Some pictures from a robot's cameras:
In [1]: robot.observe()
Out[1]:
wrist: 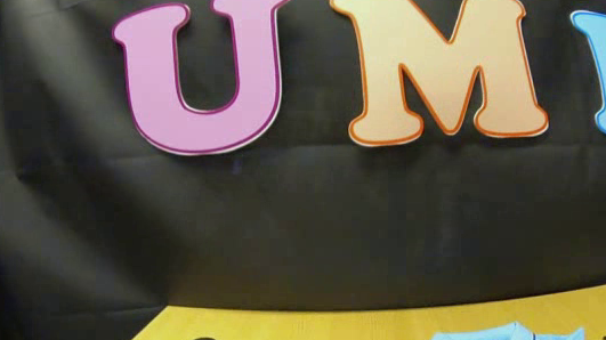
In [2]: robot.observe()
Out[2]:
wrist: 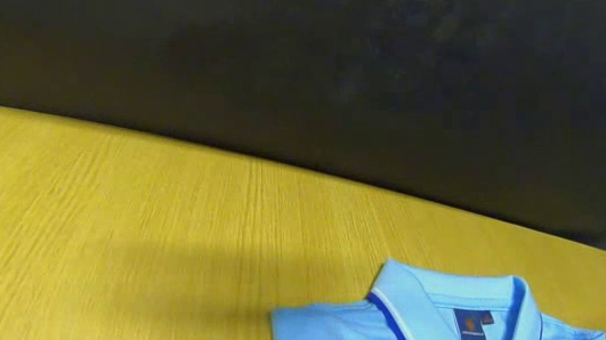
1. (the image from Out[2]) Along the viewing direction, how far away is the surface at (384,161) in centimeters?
About 29.4 cm.
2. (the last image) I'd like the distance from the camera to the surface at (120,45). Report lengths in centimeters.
About 20.5 cm.
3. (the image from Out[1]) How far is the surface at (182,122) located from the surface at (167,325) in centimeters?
About 40.6 cm.
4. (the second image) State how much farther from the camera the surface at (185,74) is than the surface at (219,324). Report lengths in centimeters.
About 6.4 cm.
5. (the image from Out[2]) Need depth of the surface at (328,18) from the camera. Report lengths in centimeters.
About 21.0 cm.
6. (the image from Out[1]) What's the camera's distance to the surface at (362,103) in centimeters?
About 54.5 cm.
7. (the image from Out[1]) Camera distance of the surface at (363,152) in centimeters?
About 55.1 cm.
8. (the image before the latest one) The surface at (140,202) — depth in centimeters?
About 58.4 cm.
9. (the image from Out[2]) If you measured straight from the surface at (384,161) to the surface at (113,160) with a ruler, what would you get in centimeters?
About 21.0 cm.
